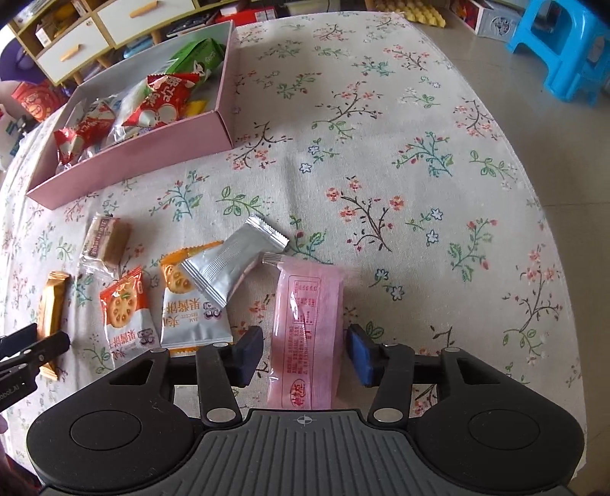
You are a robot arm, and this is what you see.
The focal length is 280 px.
**Question:** Report the depth value at the surface at x=276, y=144.
A) 11.9 cm
B) 6.6 cm
C) 21.3 cm
D) 38.3 cm
**Answer:** C

**Question:** What is the depth value of the foil sachet @ x=229, y=268?
A) 9.3 cm
B) 30.6 cm
C) 16.9 cm
D) 5.1 cm
**Answer:** C

**Question:** What's the range from the camera to the flat wrapped pack @ x=309, y=332?
A) 98.0 cm
B) 12.3 cm
C) 24.6 cm
D) 49.1 cm
**Answer:** B

**Question:** So how far is the foil sachet @ x=229, y=268 from the surface at x=178, y=115?
A) 14.7 cm
B) 7.5 cm
**Answer:** A

**Question:** Camera distance of the surface at x=336, y=57?
A) 25.0 cm
B) 11.8 cm
**Answer:** A

**Question:** depth of the surface at x=303, y=225
A) 36.8 cm
B) 9.6 cm
C) 18.8 cm
**Answer:** C

**Question:** What's the camera depth reading for the surface at x=180, y=81?
A) 19.5 cm
B) 2.1 cm
C) 9.2 cm
D) 4.3 cm
**Answer:** A

